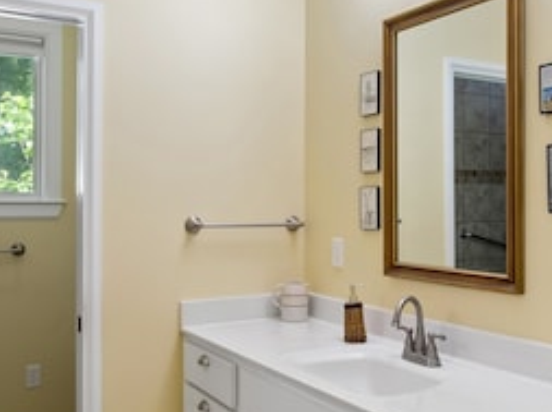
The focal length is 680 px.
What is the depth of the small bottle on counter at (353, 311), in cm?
233.2
